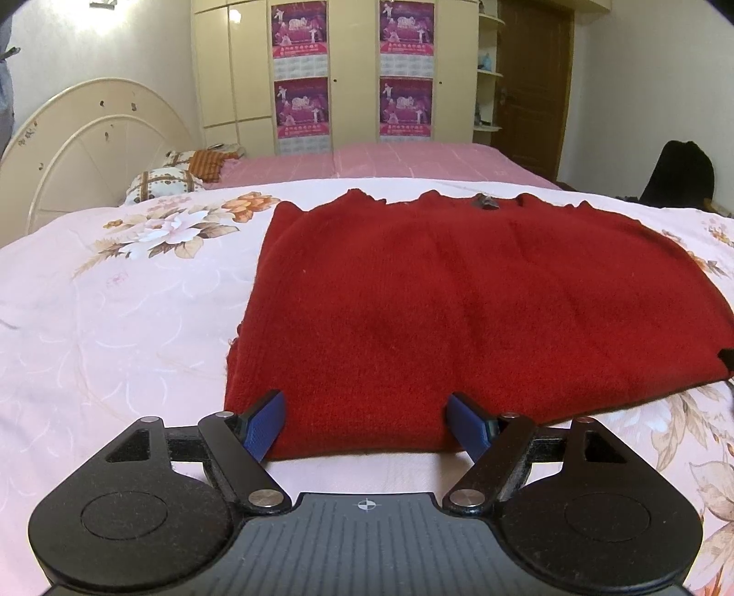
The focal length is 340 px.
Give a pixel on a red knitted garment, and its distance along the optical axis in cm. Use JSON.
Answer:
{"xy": [459, 311], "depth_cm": 18.5}

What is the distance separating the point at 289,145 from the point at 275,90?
0.46m

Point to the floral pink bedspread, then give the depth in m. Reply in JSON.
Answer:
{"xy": [115, 330], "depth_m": 0.207}

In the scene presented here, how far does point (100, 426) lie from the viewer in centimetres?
14.6

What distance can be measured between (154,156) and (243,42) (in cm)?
115.9

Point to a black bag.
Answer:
(679, 174)

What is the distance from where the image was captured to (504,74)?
2394 mm

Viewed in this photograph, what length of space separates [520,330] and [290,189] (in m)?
0.34

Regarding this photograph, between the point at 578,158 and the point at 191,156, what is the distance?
347.9cm

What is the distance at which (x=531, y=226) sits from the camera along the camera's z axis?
261 millimetres

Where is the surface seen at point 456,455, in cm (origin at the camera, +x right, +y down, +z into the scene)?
(4.1, 6.3, 14.7)

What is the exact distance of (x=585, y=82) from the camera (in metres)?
2.27

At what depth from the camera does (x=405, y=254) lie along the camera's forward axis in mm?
230

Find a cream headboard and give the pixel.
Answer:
(87,152)

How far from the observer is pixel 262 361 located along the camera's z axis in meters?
0.16

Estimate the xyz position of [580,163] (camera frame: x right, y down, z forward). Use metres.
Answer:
(2.193, -1.612, 2.783)

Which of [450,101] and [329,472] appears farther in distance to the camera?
[450,101]

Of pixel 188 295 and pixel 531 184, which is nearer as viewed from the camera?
pixel 188 295

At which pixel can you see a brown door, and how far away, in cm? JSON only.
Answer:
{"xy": [531, 83], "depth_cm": 243.4}

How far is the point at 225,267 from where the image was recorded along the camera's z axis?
0.27 m

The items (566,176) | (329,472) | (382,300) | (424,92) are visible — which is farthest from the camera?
(566,176)

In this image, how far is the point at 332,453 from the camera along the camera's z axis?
0.15 m
